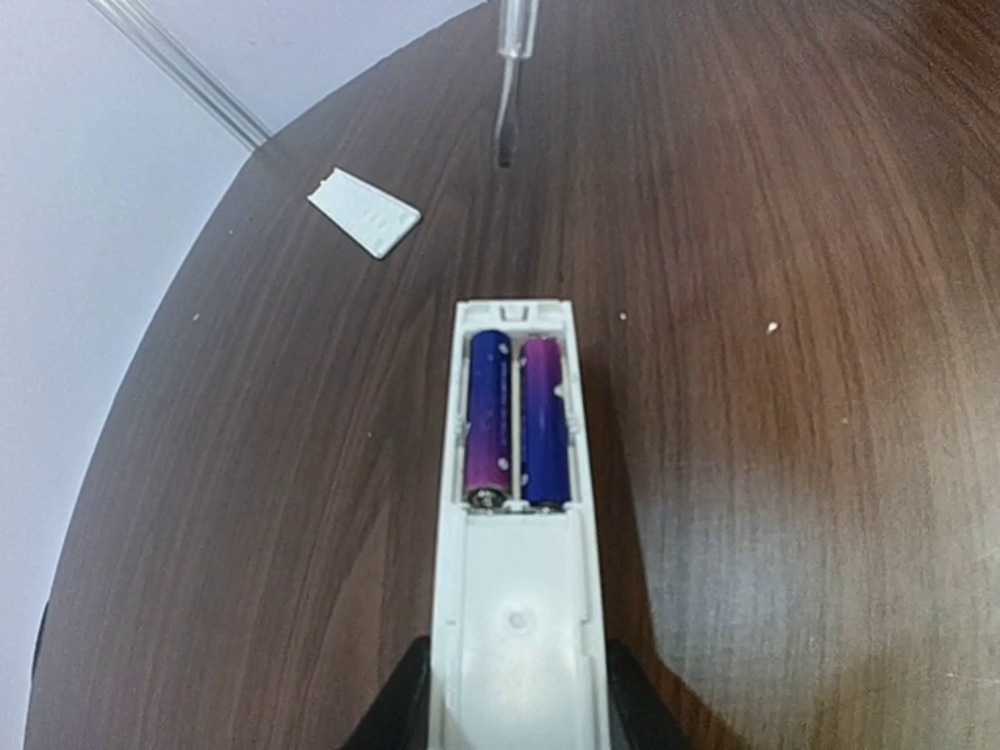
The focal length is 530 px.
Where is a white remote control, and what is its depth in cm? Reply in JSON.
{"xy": [516, 602], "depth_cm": 8.4}
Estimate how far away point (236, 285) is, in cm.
33.9
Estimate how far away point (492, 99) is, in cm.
26.7
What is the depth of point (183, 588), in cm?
20.0
